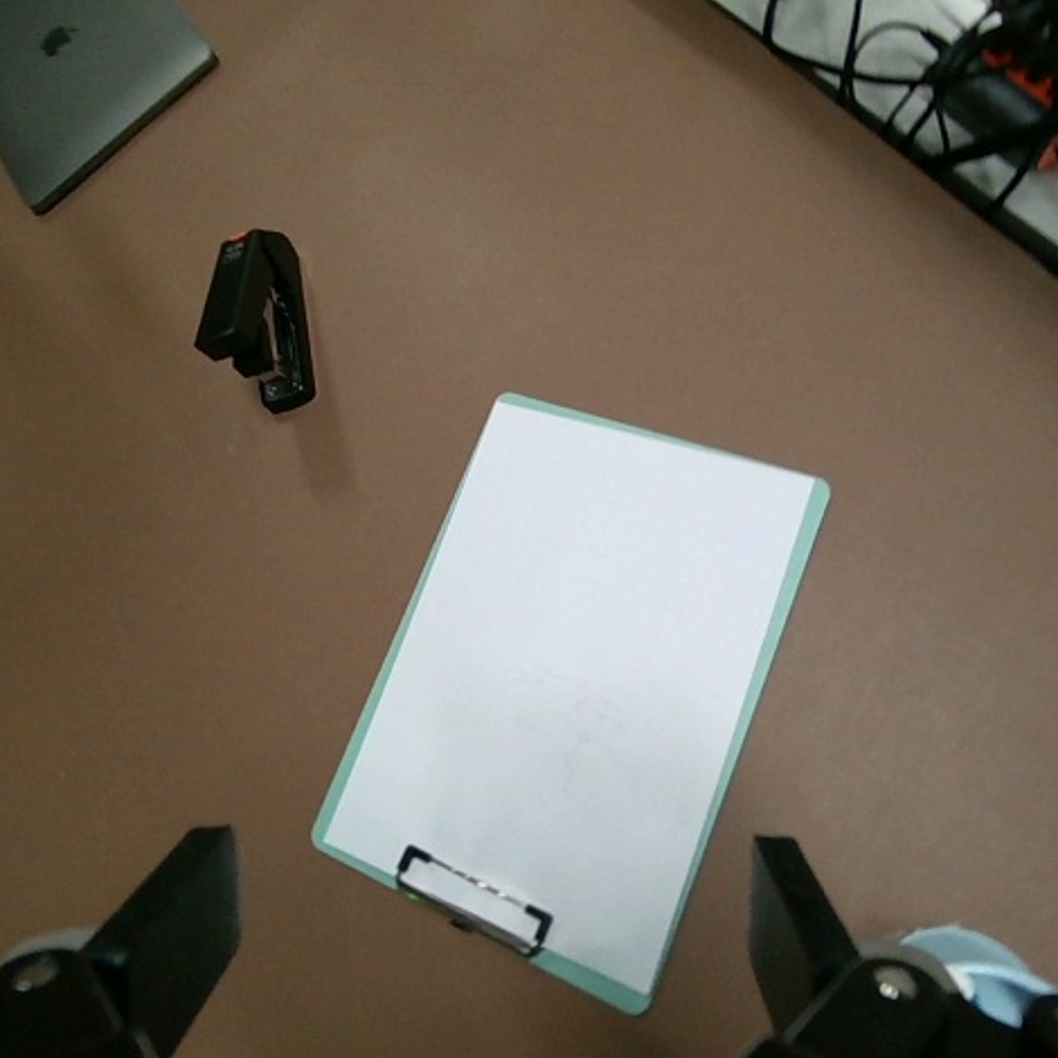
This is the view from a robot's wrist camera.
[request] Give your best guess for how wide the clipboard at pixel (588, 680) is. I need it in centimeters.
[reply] 22 cm
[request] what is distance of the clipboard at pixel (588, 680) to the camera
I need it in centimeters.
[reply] 51 cm
